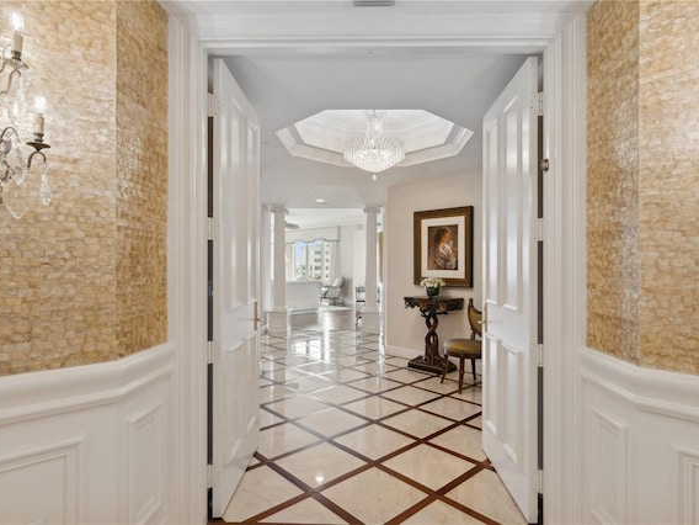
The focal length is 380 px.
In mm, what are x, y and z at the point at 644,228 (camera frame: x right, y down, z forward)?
(1096, -125, 1353)

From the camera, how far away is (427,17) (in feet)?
5.88

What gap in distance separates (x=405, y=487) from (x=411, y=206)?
155 inches

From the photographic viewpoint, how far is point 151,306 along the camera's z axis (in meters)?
1.70

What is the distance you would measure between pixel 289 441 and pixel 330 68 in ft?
8.56

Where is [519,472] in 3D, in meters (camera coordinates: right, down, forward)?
(0.92, 1.14, 2.00)

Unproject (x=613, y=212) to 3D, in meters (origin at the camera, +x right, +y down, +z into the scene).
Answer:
(1.10, -0.21, 1.52)

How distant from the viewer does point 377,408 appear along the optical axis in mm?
3521

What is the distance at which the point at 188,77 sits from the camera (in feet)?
6.09

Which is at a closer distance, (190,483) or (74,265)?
(74,265)

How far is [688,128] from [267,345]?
19.6ft

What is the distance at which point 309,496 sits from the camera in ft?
7.16

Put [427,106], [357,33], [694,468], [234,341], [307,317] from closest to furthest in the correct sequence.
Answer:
[694,468], [357,33], [234,341], [427,106], [307,317]

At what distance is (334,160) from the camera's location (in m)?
4.59

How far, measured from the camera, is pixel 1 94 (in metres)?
1.23

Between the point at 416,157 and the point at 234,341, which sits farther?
the point at 416,157

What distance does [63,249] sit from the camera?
1395 mm

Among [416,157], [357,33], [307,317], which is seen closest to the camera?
[357,33]

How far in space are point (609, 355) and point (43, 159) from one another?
2.24 m

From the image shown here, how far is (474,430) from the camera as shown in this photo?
119 inches

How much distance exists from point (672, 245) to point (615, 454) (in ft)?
2.81

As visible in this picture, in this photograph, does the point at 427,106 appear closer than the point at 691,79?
No

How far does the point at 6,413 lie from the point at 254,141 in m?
1.98
